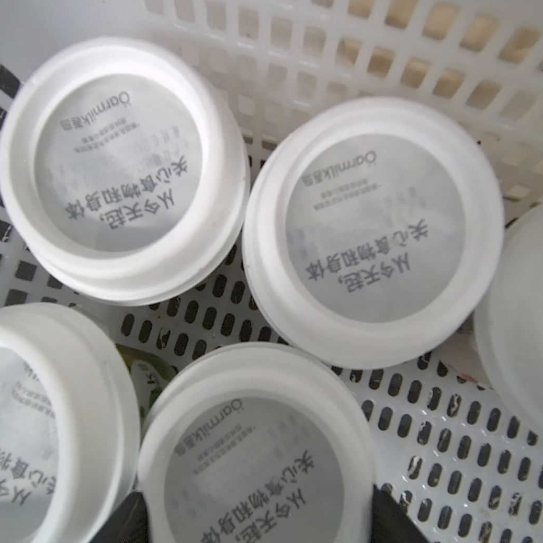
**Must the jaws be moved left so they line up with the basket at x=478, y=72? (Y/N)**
N.

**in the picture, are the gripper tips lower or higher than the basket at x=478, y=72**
Lower.

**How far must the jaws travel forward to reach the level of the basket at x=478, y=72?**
Approximately 58 mm.

